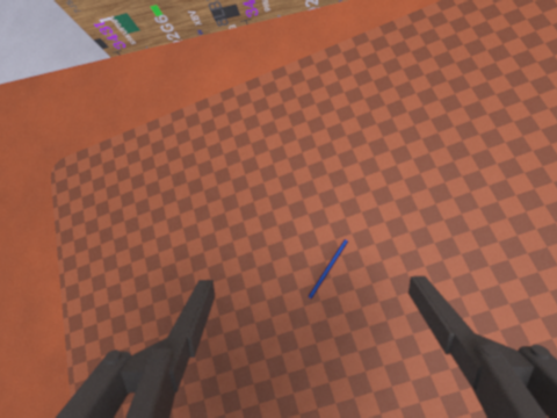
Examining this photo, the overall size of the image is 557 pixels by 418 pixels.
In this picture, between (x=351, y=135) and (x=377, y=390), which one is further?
(x=351, y=135)

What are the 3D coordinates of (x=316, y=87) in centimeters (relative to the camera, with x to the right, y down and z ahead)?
(3.4, -10.7, 26.2)

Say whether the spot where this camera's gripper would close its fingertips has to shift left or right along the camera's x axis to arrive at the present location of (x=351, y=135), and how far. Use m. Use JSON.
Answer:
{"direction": "right", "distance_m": 0.045}

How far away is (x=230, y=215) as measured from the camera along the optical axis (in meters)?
0.248

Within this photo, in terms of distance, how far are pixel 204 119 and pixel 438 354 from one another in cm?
26.2

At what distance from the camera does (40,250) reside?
0.908 ft

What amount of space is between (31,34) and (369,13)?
166.0cm

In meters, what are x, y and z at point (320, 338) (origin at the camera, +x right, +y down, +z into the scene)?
(0.030, 0.092, 0.211)

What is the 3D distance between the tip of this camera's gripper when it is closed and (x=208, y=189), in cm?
15.0

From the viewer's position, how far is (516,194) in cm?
20.9

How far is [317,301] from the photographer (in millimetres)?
217

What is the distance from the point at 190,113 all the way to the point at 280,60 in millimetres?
97

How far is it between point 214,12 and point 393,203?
1.802ft

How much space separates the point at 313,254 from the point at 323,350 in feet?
0.218

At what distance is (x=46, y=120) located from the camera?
0.316 metres

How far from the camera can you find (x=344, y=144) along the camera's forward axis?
24.3 cm

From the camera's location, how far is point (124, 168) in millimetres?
280

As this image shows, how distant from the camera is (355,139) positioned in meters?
0.242

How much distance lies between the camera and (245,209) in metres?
0.246

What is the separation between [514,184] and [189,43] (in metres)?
0.313

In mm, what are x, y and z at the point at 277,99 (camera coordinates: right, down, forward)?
(0, -98, 266)

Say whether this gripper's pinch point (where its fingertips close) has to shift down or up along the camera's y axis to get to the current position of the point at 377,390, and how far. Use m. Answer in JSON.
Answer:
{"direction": "down", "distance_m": 0.084}
